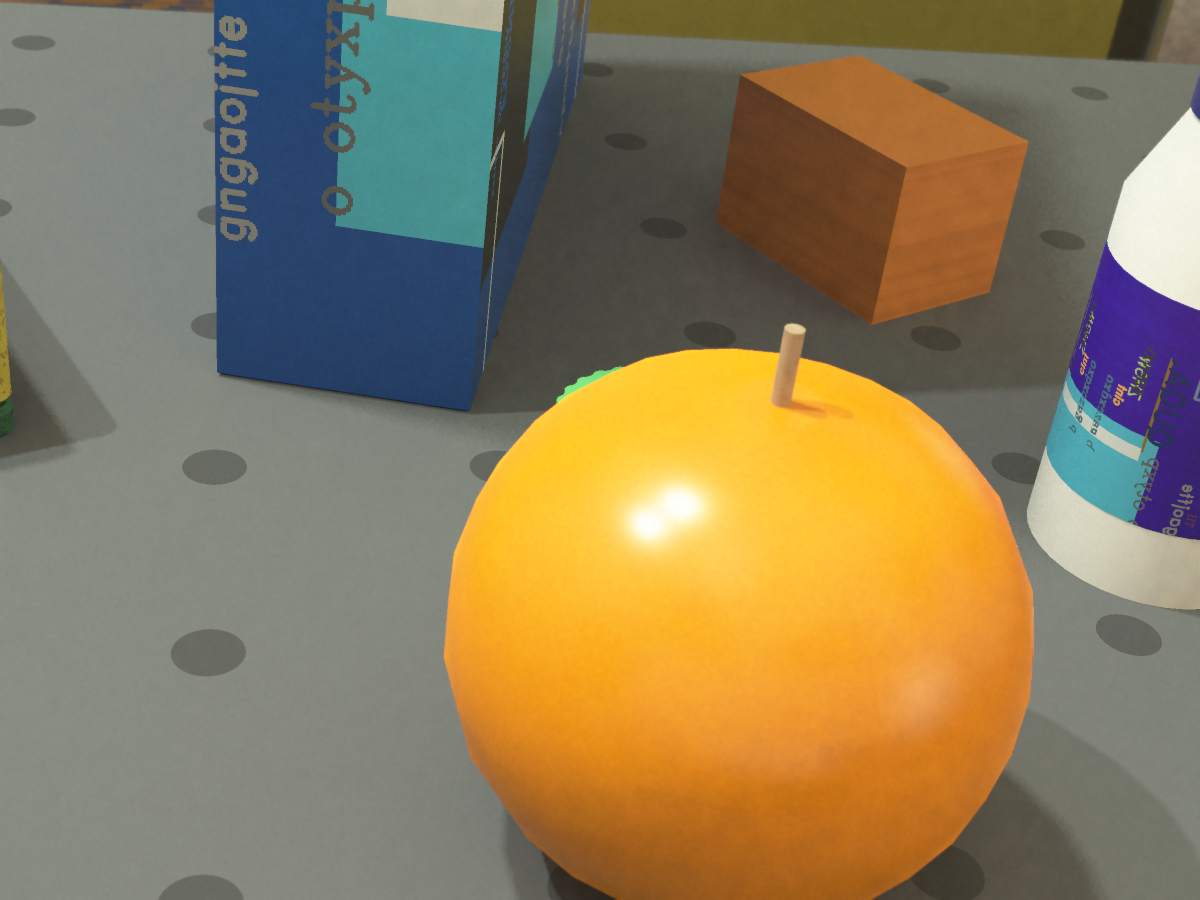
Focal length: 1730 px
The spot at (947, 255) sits 387 millimetres from the camera.
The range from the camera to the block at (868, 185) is 374 millimetres.
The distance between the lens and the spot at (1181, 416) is 286 millimetres.
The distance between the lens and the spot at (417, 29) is 294 millimetres.
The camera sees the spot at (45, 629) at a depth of 267 millimetres.
